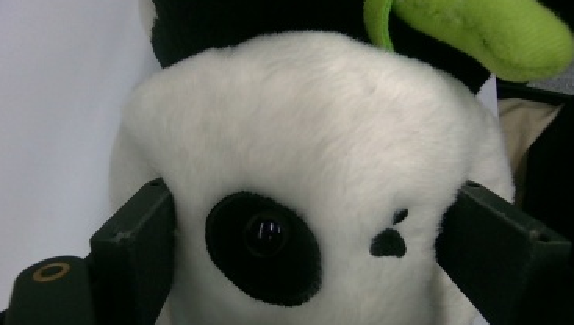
The extra depth of the surface at (72,113) over the surface at (102,263) is 0.128 m.
A straight line from the surface at (211,83) to the surface at (376,247) would be 0.049 m long.
As the crow flies, the surface at (215,99) to the surface at (102,263) is 0.039 m.
The actual distance between the surface at (246,136) and the surface at (72,113) is close to 0.164 m.
The image puts the surface at (416,32) at a depth of 0.084 m.
In camera coordinates, the surface at (211,83) has a depth of 0.074 m.
In this image, the depth of the surface at (215,99) is roughly 0.073 m.
The scene depth at the surface at (246,136) is 0.070 m.
